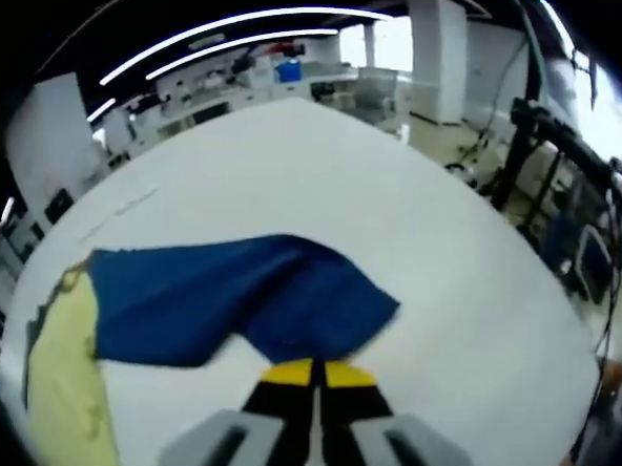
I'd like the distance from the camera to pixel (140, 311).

154 mm.

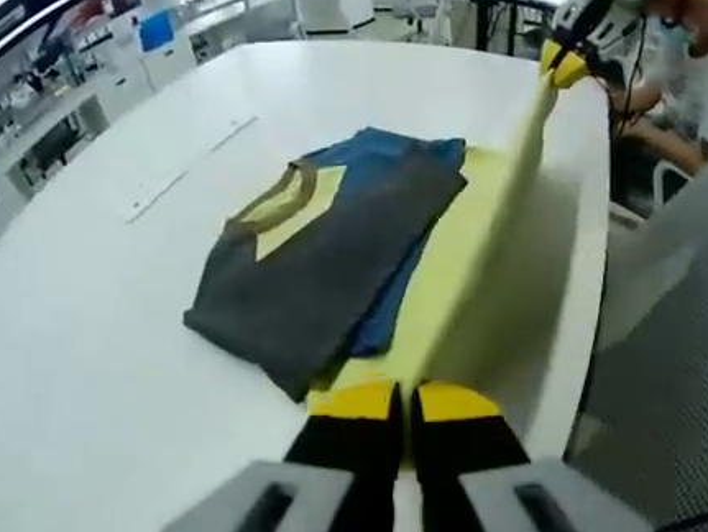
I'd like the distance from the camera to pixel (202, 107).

680 mm.

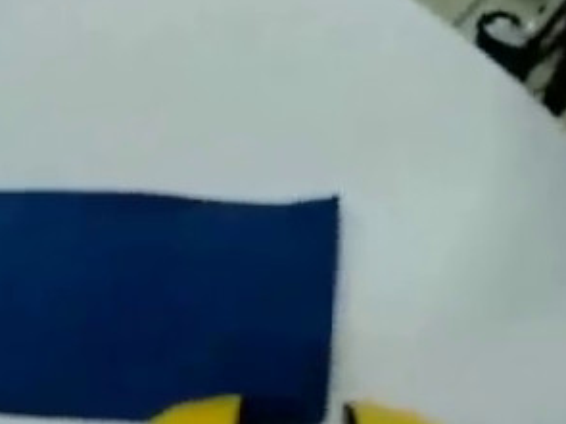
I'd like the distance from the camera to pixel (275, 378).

128 mm.

